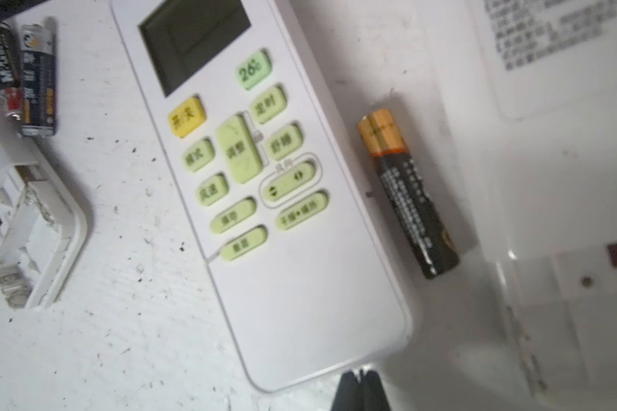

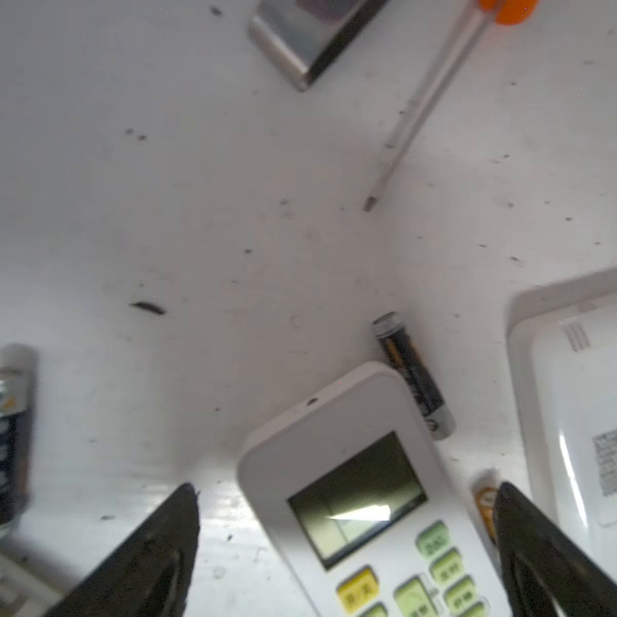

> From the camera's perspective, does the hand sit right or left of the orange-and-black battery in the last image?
Right.
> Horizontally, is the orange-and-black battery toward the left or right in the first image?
Right.
